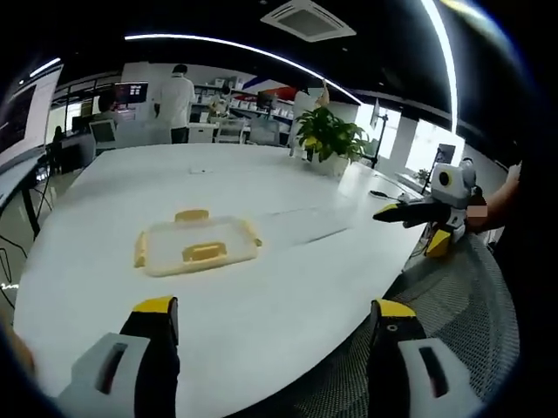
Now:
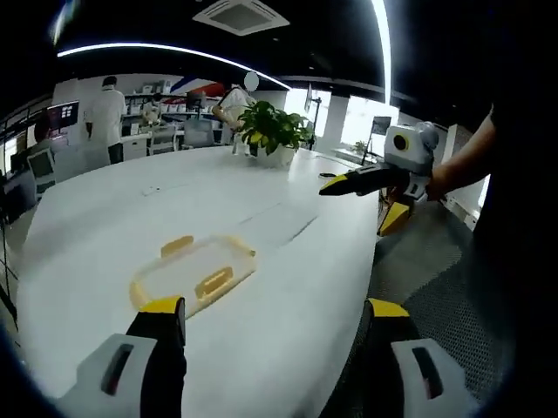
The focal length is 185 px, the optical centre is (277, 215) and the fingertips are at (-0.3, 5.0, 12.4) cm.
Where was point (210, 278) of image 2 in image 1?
[201, 246]
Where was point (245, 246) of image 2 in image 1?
[253, 234]
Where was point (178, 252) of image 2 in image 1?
[191, 223]
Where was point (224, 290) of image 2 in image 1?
[215, 264]
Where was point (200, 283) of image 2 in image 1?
[190, 247]
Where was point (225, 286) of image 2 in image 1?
[216, 260]
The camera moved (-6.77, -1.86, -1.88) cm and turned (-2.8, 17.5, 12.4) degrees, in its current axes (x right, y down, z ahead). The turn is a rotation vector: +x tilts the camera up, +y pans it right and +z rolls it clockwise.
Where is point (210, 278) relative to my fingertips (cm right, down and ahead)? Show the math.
Same point in image 1: (201, 246)
Lens distortion: small
Corrected for the turn = (201, 246) rotated by (2.8, -17.5, -12.4) degrees = (134, 267)
Parallax in x = 134 - 210 = -76 px
Pixels from centre = 134 - 277 = -143 px
Depth = (focal length * move right - pixels from centre * move ahead) / parallax = (185 * (-6.77) - (-143) * (-1.88)) / (-76) = (-1252.45 - 268.84) / (-76) = -1521.29 / (-76) = 20.0 cm
Right of the camera ≈ -7.9 cm
Down from the camera ≈ 7.4 cm
Offset = (right, down, depth) - fingertips = (-7.9, 7.4, 20.0) - (-0.3, 5.0, 12.4) = (-7.6, 2.4, 7.6) cm
If I closed now, would that point be between the fingertips? no
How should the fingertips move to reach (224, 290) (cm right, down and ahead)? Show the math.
Same point in image 1: (215, 264)
Lens distortion: small
Corrected for the turn = (215, 264) rotated by (2.8, -17.5, -12.4) degrees = (158, 282)
Parallax in x = 158 - 224 = -66 px
Pixels from centre = 158 - 277 = -119 px
Depth = (focal length * move right - pixels from centre * move ahead) / parallax = (185 * (-6.77) - (-119) * (-1.88)) / (-66) = (-1252.45 - 223.72) / (-66) = -1476.17 / (-66) = 22.4 cm
Right of the camera ≈ -7.0 cm
Down from the camera ≈ 9.9 cm
Offset = (right, down, depth) - fingertips = (-7.0, 9.9, 22.4) - (-0.3, 5.0, 12.4) = (-6.7, 4.9, 10.0) cm
If I closed now, would that point be between the fingertips? no
